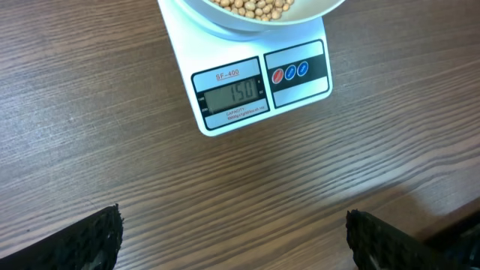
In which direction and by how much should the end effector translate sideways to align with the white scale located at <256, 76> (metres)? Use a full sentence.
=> Measured left/right from the fingertips, the white scale located at <256, 76> sits 0.015m right.
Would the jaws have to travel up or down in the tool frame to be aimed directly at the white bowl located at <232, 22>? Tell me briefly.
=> It's up in the gripper's frame.
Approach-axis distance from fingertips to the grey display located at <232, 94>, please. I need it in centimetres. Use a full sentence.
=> To be level with the grey display located at <232, 94>, the gripper must still advance 15.6cm.
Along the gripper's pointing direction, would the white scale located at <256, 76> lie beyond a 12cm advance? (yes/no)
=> Yes.
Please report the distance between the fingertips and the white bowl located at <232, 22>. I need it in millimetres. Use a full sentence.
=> The white bowl located at <232, 22> lies roughly 124mm from the fingertips.
